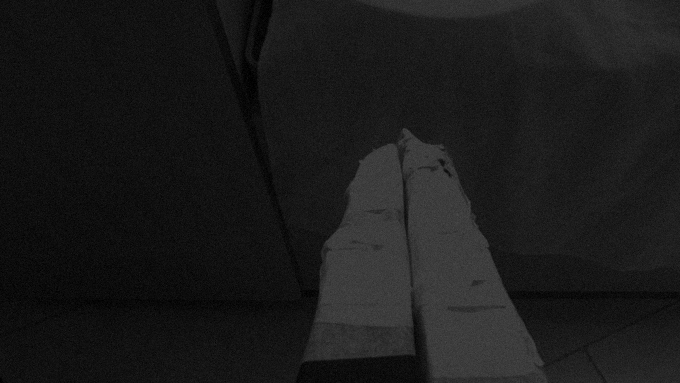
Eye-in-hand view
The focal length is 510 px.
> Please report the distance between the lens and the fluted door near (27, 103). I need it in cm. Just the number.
34.1
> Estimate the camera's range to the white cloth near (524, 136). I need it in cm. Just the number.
36.1
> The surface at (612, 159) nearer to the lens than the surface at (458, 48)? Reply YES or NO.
NO
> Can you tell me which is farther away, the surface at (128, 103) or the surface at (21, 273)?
surface at (21, 273)
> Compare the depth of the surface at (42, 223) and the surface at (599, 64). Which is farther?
surface at (42, 223)
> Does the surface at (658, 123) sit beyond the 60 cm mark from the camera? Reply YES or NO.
NO
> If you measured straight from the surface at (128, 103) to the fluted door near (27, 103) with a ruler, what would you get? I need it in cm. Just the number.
6.9
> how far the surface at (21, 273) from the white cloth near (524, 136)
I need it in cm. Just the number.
59.7
